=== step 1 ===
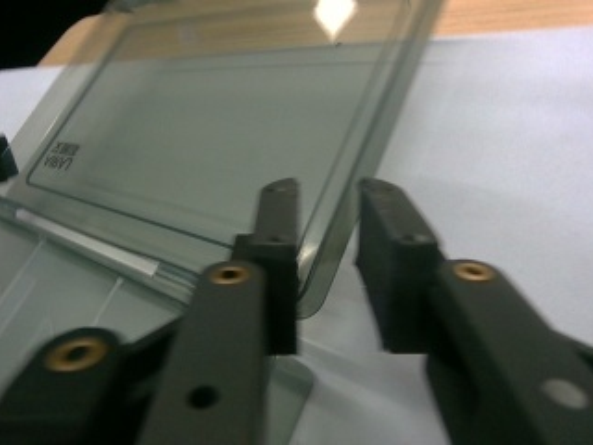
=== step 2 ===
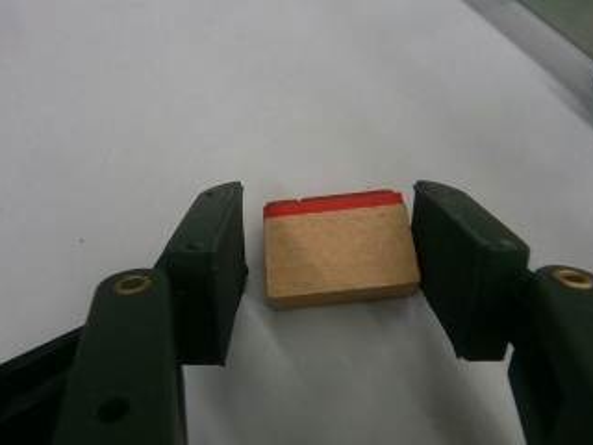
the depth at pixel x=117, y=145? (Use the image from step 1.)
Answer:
approx. 8.9 in
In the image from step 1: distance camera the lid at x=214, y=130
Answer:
approx. 7.6 in
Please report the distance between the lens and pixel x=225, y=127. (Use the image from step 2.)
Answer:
approx. 5.0 in
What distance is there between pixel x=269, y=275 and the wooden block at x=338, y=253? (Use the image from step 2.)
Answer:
approx. 0.6 in
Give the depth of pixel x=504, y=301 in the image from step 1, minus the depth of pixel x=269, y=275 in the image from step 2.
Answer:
-1.0 in
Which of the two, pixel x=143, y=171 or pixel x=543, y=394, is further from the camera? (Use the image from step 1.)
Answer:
pixel x=143, y=171
